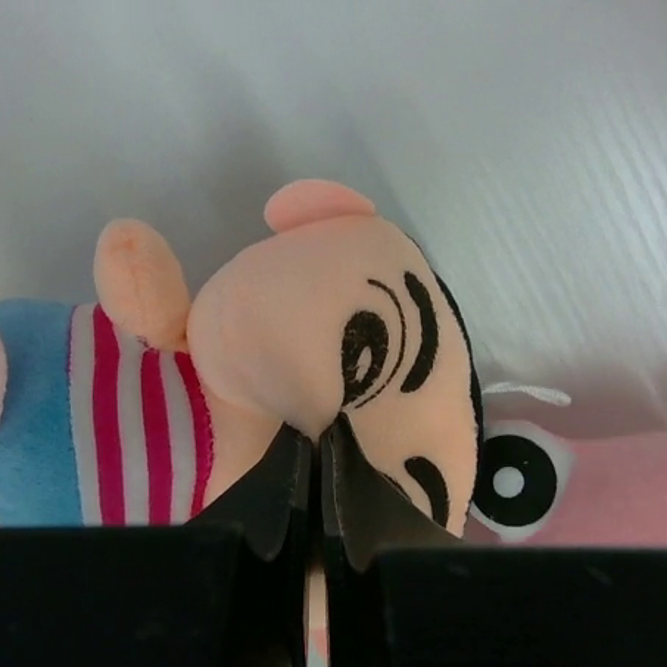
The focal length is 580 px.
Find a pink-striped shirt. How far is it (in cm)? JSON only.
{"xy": [140, 420], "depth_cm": 14.6}
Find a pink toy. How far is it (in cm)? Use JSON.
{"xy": [661, 489], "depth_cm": 20.3}
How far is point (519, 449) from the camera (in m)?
0.192
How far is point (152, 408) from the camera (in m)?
0.147
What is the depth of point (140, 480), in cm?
14.8
